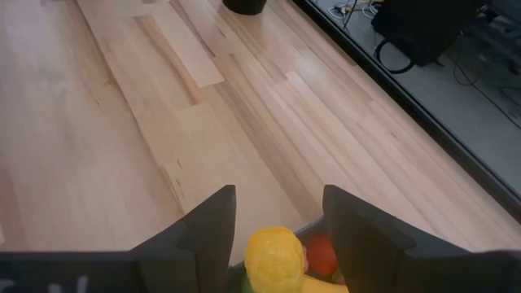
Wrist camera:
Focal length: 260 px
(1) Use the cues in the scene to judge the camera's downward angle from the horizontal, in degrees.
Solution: Approx. 54°
